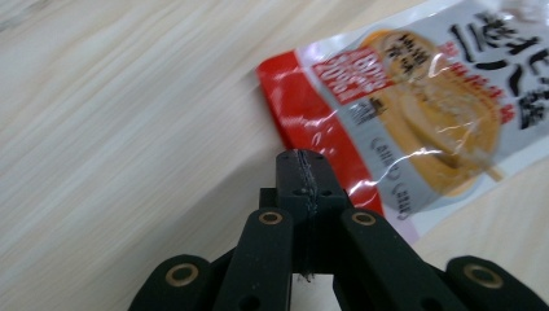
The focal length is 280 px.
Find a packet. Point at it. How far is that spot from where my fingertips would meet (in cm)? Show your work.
Where the fingertips would meet: at (298, 174), depth ~ 11.4 cm
Packet: at (411, 96), depth ~ 13.4 cm
Forward = object depth - fingertip depth = 13.4 - 11.4 = 2.0 cm
Right of the fingertips ~ 5.6 cm
Down from the fingertips ~ -3.6 cm
Distance = sqrt(forward**2 + right**2 + down**2) = sqrt(2.0**2 + 5.6**2 + (-3.6)**2) = 7.0 cm
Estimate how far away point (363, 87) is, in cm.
13.1
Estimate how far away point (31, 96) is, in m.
0.110
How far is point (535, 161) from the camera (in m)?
0.139
